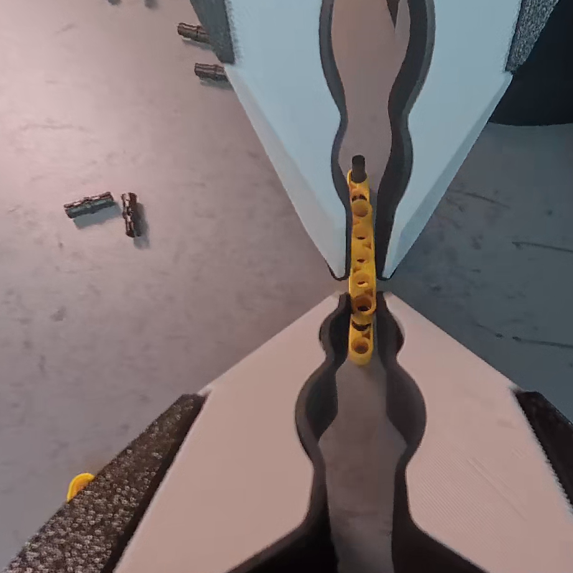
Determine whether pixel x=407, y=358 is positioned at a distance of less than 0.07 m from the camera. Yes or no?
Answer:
No.
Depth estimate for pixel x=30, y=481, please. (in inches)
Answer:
Approximately 6.2 in.
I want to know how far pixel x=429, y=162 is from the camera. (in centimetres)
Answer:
Approximately 12.6 cm.
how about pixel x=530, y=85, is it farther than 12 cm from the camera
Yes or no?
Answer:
Yes.
